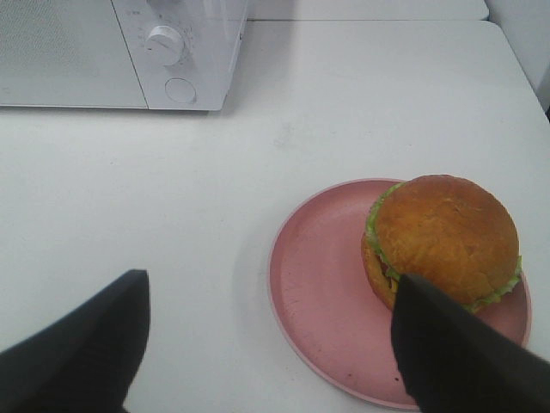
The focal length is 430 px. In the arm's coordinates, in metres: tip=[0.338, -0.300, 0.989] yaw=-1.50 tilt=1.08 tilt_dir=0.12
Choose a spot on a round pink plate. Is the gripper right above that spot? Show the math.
Round pink plate: pixel (318, 293)
Where the gripper would land: below the picture
Error right in the picture ≈ 0.026 m
Error up in the picture ≈ 0.123 m
Picture right, in the arm's axes = (cos(yaw), sin(yaw)) = (cos(-1.50), sin(-1.50)) = (0.071, -0.997)
Picture up, in the arm's axes = (-sin(yaw), cos(yaw)) = (0.997, 0.071)
Move = error right · picture right + error up · picture up = 0.026 · (0.071, -0.997) + 0.123 · (0.997, 0.071) = (0.124, -0.017) m
Target = tip + move = (0.338, -0.300) + (0.124, -0.017) = (0.462, -0.317) m
Distance to move = √(0.124² + (-0.017)²) = 0.125 m
Lined up (within 0.02 m)? 0.125 ≥ 0.02, so no
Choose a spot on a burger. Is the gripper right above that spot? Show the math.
Burger: pixel (443, 237)
Where the gripper would land: below the picture
Error right in the picture ≈ 0.107 m
Error up in the picture ≈ 0.114 m
Picture right, in the arm's axes = (cos(yaw), sin(yaw)) = (cos(-1.50), sin(-1.50)) = (0.071, -0.997)
Picture up, in the arm's axes = (-sin(yaw), cos(yaw)) = (0.997, 0.071)
Move = error right · picture right + error up · picture up = 0.107 · (0.071, -0.997) + 0.114 · (0.997, 0.071) = (0.121, -0.099) m
Target = tip + move = (0.338, -0.300) + (0.121, -0.099) = (0.459, -0.399) m
Distance to move = √(0.121² + (-0.099)²) = 0.156 m
Lined up (within 0.02 m)? 0.156 ≥ 0.02, so no
